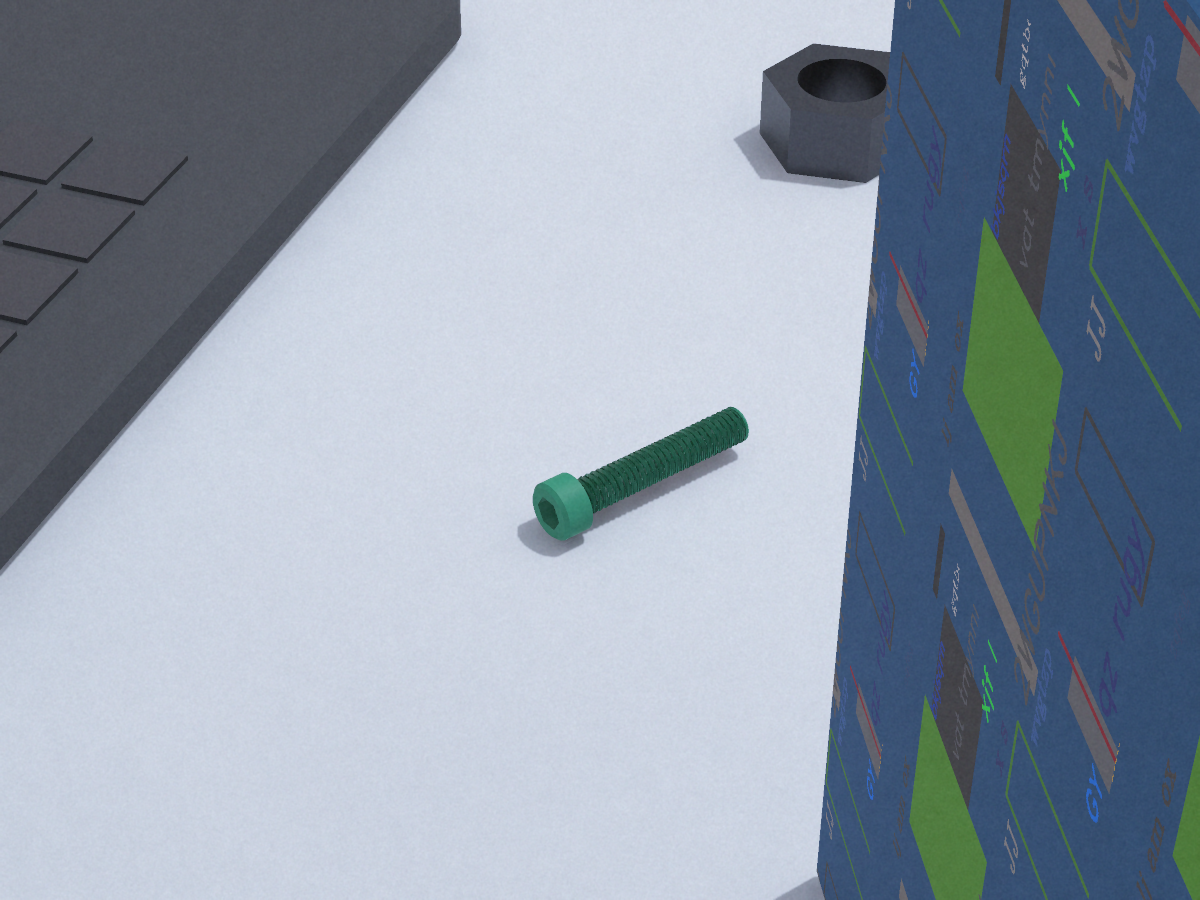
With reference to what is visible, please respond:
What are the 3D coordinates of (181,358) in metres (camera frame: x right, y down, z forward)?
(-0.068, -0.015, 0.384)

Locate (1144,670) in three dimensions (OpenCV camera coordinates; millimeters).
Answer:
(40, 16, 171)

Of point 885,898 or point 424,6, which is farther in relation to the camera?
point 424,6

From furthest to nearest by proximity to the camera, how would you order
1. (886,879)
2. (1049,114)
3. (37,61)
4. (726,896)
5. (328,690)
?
(37,61) > (328,690) > (726,896) > (886,879) > (1049,114)

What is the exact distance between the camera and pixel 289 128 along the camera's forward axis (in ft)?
1.387

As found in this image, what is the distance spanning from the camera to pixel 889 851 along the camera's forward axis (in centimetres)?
25.7

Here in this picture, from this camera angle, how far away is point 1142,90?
16.1cm

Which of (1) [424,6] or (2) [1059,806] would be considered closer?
(2) [1059,806]

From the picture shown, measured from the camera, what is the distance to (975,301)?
206mm

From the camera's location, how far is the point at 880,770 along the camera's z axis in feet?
0.848

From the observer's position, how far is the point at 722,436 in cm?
36.2

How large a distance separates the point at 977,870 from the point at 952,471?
38 mm

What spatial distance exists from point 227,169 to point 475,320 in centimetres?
5.4

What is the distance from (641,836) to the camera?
305mm

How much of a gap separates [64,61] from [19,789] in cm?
17.8

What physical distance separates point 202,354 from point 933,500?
191 millimetres

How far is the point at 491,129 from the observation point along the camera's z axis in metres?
0.446

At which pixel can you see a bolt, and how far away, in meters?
[632, 473], 0.354 meters
